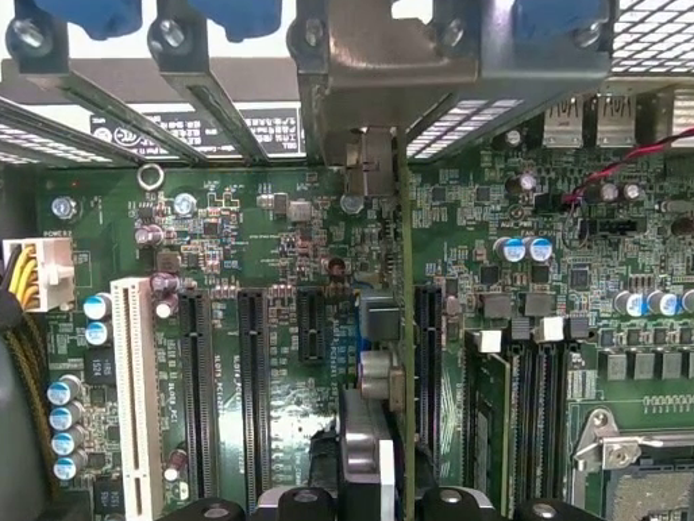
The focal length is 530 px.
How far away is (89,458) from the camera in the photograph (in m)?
0.187

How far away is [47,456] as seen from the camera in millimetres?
185

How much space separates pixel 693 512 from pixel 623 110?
15.5cm

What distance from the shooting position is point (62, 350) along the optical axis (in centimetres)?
18.5

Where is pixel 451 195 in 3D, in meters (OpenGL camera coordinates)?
(0.037, 0.023, -0.191)

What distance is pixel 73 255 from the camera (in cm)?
18.4

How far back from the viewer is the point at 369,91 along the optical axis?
0.289 ft

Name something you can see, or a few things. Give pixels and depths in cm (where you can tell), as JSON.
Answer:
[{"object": "memory module", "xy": [488, 417], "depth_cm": 17.5}, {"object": "gpu", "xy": [377, 404]}, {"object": "processor socket", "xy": [677, 497], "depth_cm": 20.0}, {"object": "green motherboard", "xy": [258, 228], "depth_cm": 18.8}]

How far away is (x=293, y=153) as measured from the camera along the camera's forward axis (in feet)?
0.577

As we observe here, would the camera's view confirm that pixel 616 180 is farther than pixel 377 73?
Yes

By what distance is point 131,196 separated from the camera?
18.4cm

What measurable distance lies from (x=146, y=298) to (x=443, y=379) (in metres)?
0.109

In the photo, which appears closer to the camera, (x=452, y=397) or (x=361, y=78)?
(x=361, y=78)

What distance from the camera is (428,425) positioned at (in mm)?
188

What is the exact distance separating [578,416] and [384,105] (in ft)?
0.510

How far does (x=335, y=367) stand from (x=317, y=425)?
2.3 centimetres

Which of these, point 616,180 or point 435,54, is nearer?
point 435,54

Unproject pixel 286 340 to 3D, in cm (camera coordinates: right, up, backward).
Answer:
(-2.2, -2.9, -19.1)
